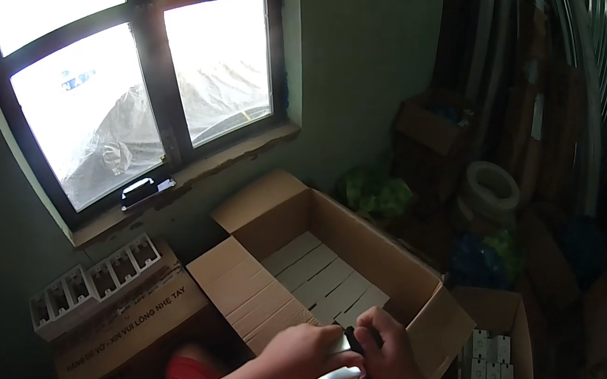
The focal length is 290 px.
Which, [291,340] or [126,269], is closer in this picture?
[291,340]

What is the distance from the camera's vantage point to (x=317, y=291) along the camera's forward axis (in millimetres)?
818

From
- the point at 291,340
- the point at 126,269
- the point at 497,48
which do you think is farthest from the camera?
the point at 497,48

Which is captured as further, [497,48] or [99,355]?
[497,48]

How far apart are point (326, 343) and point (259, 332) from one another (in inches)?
9.77

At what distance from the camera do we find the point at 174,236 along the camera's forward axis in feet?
2.548

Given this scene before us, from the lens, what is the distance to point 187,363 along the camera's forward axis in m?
0.534

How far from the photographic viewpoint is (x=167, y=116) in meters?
0.717

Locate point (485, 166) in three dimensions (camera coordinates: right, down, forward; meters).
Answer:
(1.101, -0.171, 1.494)

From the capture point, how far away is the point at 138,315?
1.880 ft

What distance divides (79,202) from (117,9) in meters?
0.523

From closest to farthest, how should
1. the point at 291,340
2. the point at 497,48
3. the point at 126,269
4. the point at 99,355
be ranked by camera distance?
1. the point at 291,340
2. the point at 99,355
3. the point at 126,269
4. the point at 497,48

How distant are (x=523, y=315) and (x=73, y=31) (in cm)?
150.1

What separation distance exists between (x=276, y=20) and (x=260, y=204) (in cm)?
57.9

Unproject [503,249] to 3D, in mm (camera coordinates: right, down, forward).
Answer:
(873, 225, 1012)

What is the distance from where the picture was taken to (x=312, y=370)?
1.057 ft

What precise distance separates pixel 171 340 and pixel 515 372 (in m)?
1.082

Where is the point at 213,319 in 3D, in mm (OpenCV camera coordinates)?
(-226, 327, 654)

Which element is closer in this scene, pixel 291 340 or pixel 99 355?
pixel 291 340

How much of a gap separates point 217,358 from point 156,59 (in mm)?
750

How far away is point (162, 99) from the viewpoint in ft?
2.237

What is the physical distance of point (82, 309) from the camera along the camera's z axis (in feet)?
1.731

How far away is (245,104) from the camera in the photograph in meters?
2.928
